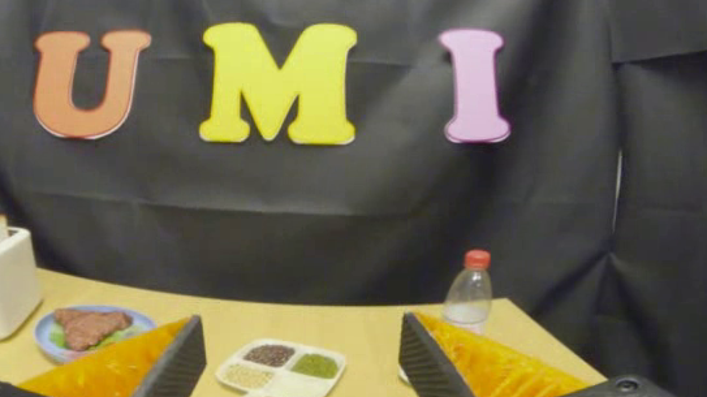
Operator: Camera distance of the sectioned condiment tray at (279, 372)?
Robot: Roughly 54.0 cm.
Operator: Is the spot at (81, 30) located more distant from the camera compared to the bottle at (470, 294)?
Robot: Yes.
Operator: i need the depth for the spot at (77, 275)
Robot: Roughly 85.8 cm.
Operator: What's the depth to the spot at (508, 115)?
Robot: Roughly 97.9 cm.
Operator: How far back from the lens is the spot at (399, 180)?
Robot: Roughly 95.5 cm.
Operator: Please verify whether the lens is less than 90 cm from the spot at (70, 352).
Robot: Yes.
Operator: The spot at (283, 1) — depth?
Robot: Roughly 89.6 cm.
